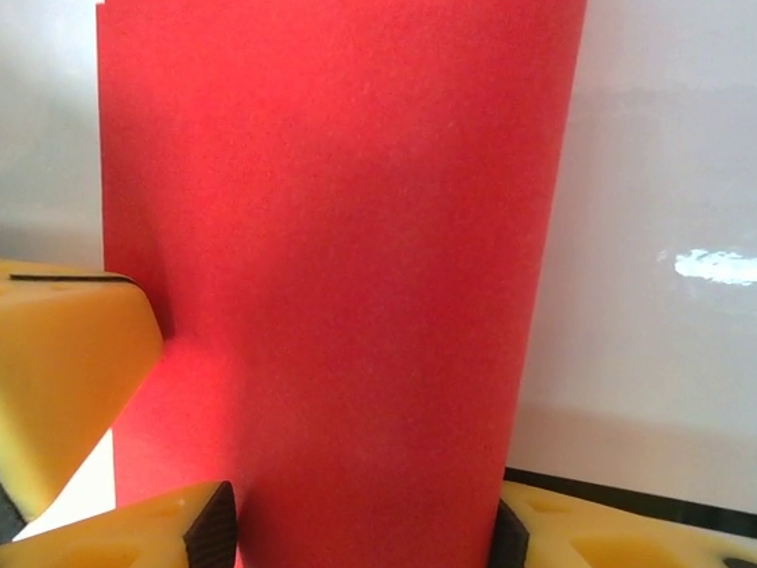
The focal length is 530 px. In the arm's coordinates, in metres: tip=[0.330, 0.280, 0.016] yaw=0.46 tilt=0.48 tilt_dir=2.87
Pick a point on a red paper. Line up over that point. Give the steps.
Red paper: at (330, 152)
Where the gripper would land: (354, 506)
Gap right in the image: about 0.000 m
Gap up in the image: about 0.059 m
Image right, in the arm's axes = (cos(yaw), sin(yaw)) = (cos(0.46), sin(0.46)) = (0.896, 0.444)
Image up, in the arm's axes = (-sin(yaw), cos(yaw)) = (-0.444, 0.896)
Move = gap right * image right + gap up * image up = 0.000 * (0.896, 0.444) + 0.059 * (-0.444, 0.896) = (-0.026, 0.053) m
Target = tip + move = (0.330, 0.280) + (-0.026, 0.053) = (0.304, 0.333) m
Distance to move = sqrt((-0.026)^2 + 0.053^2) = 0.059 m
Lined up to begin with (within 0.02 m)? 0.059 >= 0.02, so no
